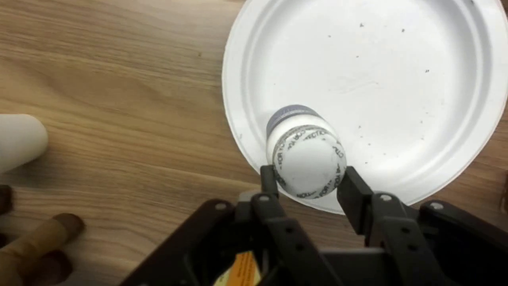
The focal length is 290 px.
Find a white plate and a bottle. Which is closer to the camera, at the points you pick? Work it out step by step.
White plate: pixel (392, 64), depth ≈ 23.0 cm
Bottle: pixel (306, 155), depth ≈ 15.3 cm
Comparison: 15.3 < 23.0
Answer: bottle
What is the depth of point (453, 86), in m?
0.23
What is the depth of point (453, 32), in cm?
21.9
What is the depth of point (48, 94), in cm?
27.4
